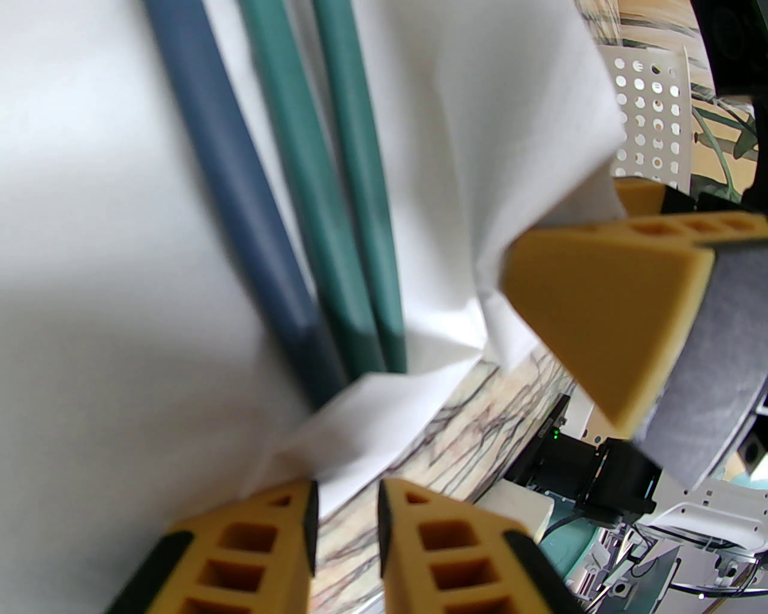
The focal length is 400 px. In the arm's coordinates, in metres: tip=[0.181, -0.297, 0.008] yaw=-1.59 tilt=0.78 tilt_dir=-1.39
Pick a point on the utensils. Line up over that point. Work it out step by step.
Utensils: at (336, 211)
Spot straight below the gripper: (327, 479)
Error right in the image: about 0.000 m
Error up in the image: about 0.064 m
Image right, in the arm's axes = (cos(yaw), sin(yaw)) = (cos(-1.59), sin(-1.59)) = (-0.019, -1.000)
Image up, in the arm's axes = (-sin(yaw), cos(yaw)) = (1.000, -0.019)
Move = error right * image right + error up * image up = 0.000 * (-0.019, -1.000) + 0.064 * (1.000, -0.019) = (0.064, -0.001) m
Goal = tip + move = (0.181, -0.297) + (0.064, -0.001) = (0.245, -0.298) m
Distance to move = sqrt(0.064^2 + (-0.001)^2) = 0.064 m
Lined up before the move (within 0.02 m)? 0.064 >= 0.02, so no
